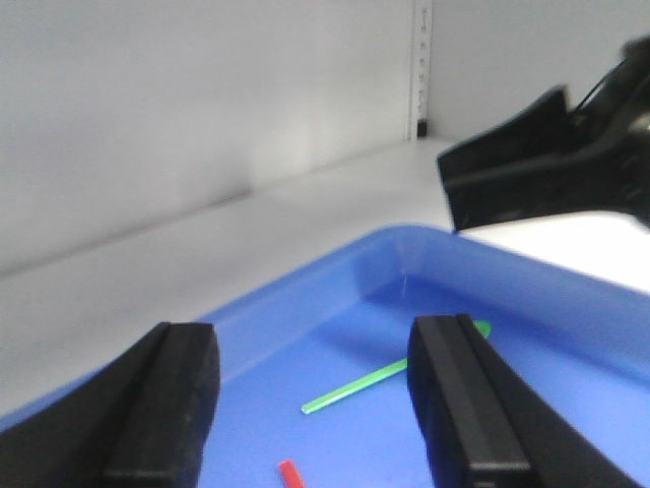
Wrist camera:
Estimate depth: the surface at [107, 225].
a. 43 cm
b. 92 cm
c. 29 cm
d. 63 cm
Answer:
a.
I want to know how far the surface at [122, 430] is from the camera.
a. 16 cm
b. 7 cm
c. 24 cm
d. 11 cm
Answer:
b.
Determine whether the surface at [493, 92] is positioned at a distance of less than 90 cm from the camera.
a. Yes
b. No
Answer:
a.
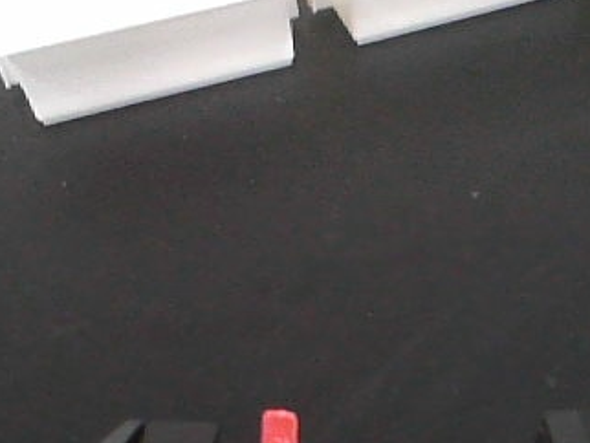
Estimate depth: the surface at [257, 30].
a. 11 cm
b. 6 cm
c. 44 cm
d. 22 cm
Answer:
c.
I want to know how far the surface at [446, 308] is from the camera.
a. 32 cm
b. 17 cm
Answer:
a.
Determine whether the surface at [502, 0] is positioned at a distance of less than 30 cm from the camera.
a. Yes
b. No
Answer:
b.
